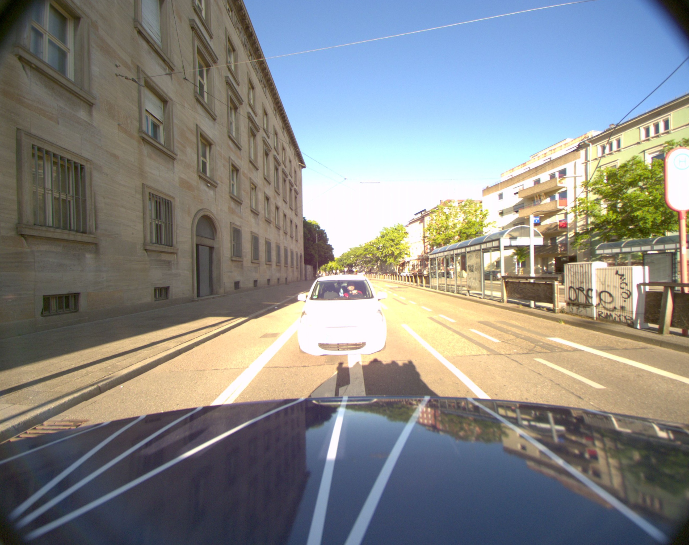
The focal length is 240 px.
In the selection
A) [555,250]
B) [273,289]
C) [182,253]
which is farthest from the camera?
[555,250]

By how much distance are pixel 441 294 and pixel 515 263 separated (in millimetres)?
30836

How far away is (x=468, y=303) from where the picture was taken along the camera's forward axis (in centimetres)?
1107

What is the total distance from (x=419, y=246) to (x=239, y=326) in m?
62.5

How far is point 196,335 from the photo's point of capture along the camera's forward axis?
650 cm

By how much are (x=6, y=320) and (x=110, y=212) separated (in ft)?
12.4

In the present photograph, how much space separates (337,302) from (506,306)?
23.2 ft

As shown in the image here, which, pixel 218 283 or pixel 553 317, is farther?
pixel 218 283

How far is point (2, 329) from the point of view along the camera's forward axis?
521 cm

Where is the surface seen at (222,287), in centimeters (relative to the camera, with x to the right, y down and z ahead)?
(-727, 74, 1427)

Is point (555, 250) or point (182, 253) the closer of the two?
point (182, 253)

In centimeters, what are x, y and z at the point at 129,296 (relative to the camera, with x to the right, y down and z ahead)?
(-740, 72, 826)

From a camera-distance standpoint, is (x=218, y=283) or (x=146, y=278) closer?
(x=146, y=278)

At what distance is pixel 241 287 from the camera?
16938 millimetres

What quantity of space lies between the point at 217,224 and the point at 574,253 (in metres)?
38.5

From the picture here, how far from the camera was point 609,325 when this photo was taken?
564 cm

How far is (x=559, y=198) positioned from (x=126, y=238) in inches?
1681

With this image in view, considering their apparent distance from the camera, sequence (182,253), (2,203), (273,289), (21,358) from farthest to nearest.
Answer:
(273,289) → (182,253) → (2,203) → (21,358)

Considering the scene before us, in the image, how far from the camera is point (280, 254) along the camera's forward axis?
2656cm

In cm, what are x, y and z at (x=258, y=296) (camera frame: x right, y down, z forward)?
(-582, 139, 1618)

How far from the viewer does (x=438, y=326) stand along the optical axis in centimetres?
698

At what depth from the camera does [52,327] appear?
19.9 ft

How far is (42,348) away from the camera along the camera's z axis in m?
5.13
